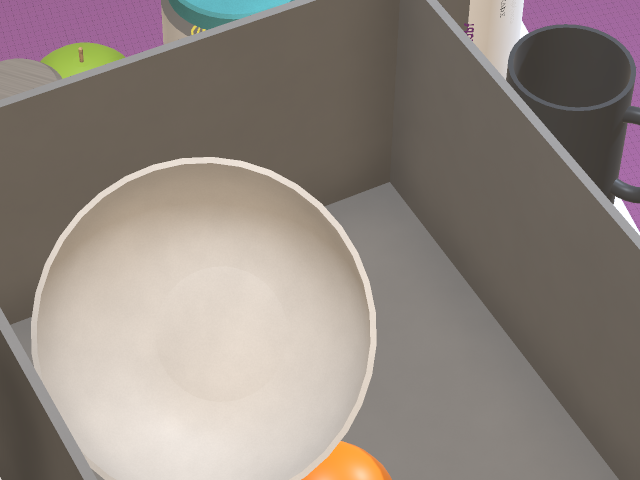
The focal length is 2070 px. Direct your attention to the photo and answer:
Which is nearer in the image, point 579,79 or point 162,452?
point 162,452

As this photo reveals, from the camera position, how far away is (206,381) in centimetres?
104.2

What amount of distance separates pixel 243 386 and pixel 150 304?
0.208ft

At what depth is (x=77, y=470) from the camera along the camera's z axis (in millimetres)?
915

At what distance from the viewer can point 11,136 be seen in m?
1.09

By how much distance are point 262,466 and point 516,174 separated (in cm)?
21.6

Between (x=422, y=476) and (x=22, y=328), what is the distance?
248 millimetres

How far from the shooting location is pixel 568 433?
1.14 m

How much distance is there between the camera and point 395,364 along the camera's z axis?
117.2 cm

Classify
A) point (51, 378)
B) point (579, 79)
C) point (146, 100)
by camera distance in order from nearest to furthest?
point (51, 378) < point (146, 100) < point (579, 79)

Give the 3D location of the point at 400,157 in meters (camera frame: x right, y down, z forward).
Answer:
(0.048, -0.049, 1.240)

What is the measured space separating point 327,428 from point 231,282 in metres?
0.09

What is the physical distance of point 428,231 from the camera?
1241mm

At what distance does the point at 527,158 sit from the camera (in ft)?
3.56

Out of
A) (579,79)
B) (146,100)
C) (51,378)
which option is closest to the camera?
(51,378)

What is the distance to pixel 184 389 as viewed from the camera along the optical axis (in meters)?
1.04

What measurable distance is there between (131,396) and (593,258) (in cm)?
24.5

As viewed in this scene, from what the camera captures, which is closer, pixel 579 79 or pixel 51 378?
pixel 51 378

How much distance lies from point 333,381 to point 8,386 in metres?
0.16

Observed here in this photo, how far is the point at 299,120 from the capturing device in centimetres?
119.0

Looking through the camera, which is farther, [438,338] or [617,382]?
[438,338]

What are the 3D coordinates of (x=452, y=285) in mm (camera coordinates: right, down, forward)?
(78, 27, 1213)

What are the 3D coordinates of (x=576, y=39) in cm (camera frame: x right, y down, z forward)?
(15.1, -11.8, 121.9)
